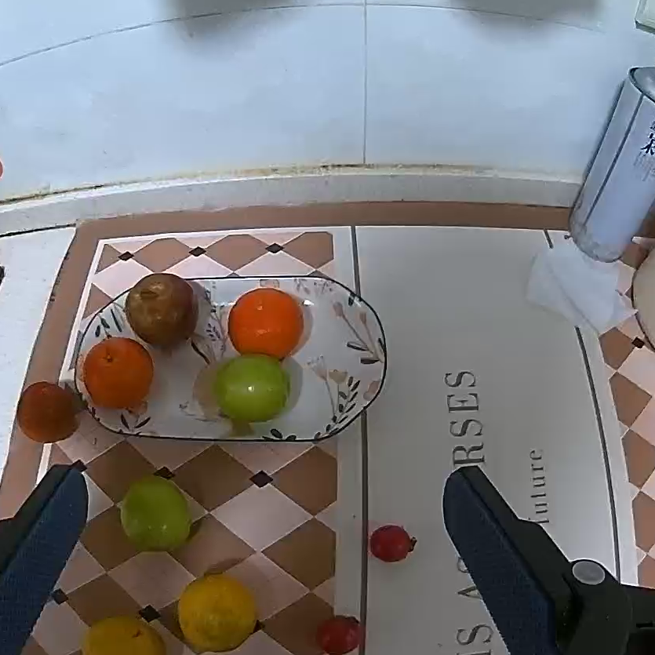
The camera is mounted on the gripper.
Measured across, the brown fruit comes to 7cm.
The span of the green apple from edge to edge is 6cm.
The camera sees the brown fruit at a depth of 41cm.
The Euclidean distance from the green apple at (251, 387) to the dark orange at (47, 411) measures 19cm.
The camera's distance to the spray can comes out to 34cm.
A straight line from the oval plate at (356, 386) to the spray can at (631, 166) would be 35cm long.
